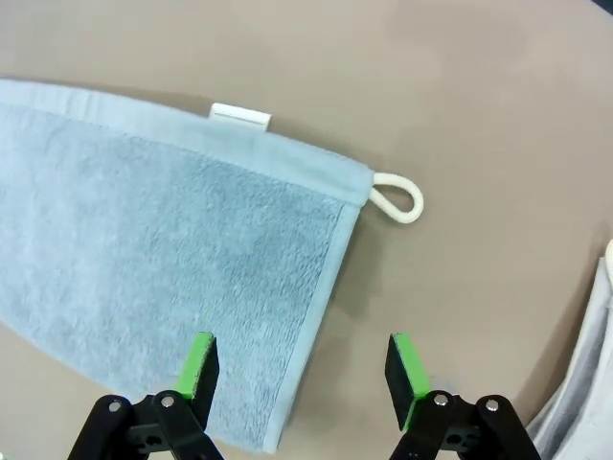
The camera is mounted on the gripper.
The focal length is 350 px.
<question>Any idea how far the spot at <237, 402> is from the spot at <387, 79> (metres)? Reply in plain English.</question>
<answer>The distance of the spot at <237, 402> from the spot at <387, 79> is about 0.195 metres.</answer>
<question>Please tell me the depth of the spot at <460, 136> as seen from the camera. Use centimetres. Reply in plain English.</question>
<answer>From the lens, the spot at <460, 136> is about 15.4 centimetres away.</answer>
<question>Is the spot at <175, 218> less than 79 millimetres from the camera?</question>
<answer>no</answer>
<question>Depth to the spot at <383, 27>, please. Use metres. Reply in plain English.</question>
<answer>The distance between the lens and the spot at <383, 27> is 0.148 metres.</answer>
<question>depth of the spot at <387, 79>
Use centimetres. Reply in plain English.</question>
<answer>The estimated depth of the spot at <387, 79> from the camera is 15.3 centimetres.</answer>
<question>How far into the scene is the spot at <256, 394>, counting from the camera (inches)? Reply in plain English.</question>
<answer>The spot at <256, 394> is at a depth of 7.3 inches.</answer>
